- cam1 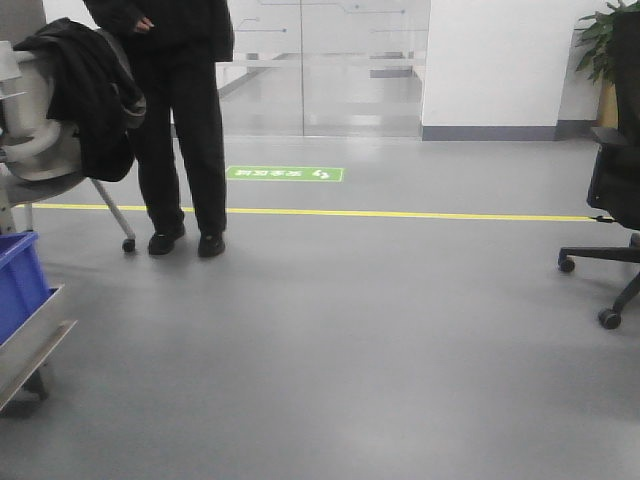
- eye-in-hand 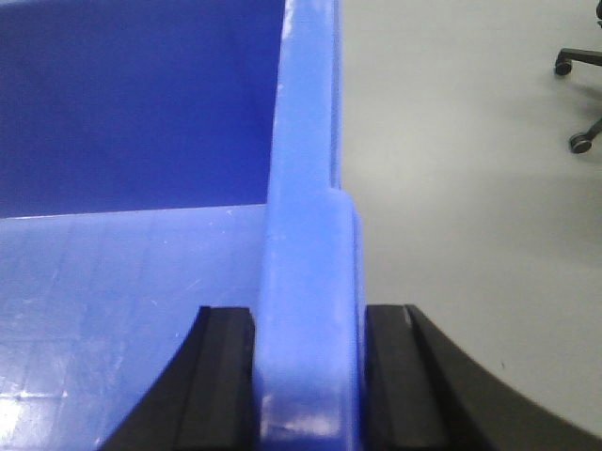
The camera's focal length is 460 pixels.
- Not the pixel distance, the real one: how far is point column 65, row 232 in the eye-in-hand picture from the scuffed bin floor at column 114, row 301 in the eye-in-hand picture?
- 64mm
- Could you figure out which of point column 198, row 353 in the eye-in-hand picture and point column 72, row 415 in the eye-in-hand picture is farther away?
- point column 72, row 415 in the eye-in-hand picture
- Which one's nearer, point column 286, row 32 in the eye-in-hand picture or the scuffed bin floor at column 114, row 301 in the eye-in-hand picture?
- point column 286, row 32 in the eye-in-hand picture
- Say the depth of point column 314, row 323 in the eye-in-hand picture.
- 111mm
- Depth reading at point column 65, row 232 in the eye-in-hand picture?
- 324mm
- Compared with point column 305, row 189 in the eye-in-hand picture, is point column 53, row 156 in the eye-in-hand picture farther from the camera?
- yes
